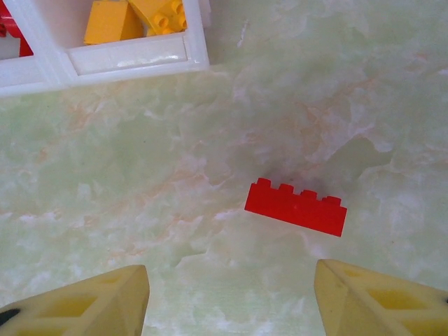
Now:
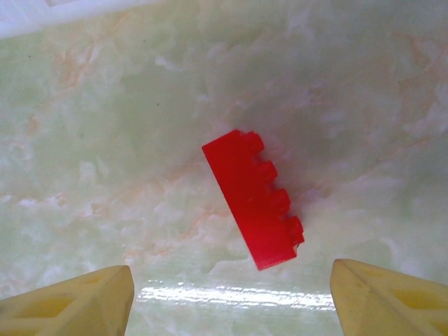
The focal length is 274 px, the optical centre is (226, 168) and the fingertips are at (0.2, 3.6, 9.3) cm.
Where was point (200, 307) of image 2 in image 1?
[168, 297]
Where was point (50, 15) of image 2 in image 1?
[77, 80]
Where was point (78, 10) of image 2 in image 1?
[97, 78]
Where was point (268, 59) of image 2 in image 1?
[221, 114]
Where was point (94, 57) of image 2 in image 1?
[99, 109]
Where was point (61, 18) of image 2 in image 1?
[82, 83]
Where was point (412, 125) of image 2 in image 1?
[310, 156]
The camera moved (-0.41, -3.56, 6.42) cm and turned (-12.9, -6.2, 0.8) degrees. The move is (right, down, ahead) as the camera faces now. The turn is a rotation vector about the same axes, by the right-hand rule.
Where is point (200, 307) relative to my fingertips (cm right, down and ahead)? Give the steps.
In image 1: (168, 297)
Lens distortion: small
With the camera's turn undone = (168, 297) rotated by (12.9, 6.2, -0.8) degrees = (203, 227)
Parallax in y = 227 - 307 = -80 px
Pixels from centre = 227 - 168 = 59 px
Depth = (focal length * move down - pixels from centre * move ahead) / parallax = (274 * (-3.56) - 59 * 6.42) / (-80) = (-975.44 - 378.78) / (-80) = -1354.22 / (-80) = 16.9 cm
Right of the camera = (x - centre x) * depth / focal length = (200 - 226) * 16.9 / 274 = -1.6 cm
Down from the camera = (y - centre y) * depth / focal length = (307 - 168) * 16.9 / 274 = 8.6 cm
From the fingertips = (right, down, depth) - fingertips = (-1.6, 8.6, 16.9) - (0.2, 3.6, 9.3) = (-1.8, 5.0, 7.6) cm
Between the fingers? no
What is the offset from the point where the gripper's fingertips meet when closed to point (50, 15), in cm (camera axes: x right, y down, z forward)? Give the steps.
In image 1: (77, 80)
Lens distortion: small
With the camera's turn undone = (77, 80) rotated by (12.9, 6.2, -0.8) degrees = (99, 15)
Parallax in x = 99 - 50 = 49 px
Pixels from centre = 99 - 226 = -127 px
Depth = (focal length * move right - pixels from centre * move ahead) / parallax = (274 * (-0.41) - (-127) * 6.42) / 49 = (-112.34 - (-815.34)) / 49 = 703 / 49 = 14.3 cm
Right of the camera ~ -9.3 cm
Down from the camera ~ -8.1 cm
From the fingertips = (right, down, depth) - fingertips = (-9.3, -8.1, 14.3) - (0.2, 3.6, 9.3) = (-9.5, -11.7, 5.0) cm
Between the fingers? no
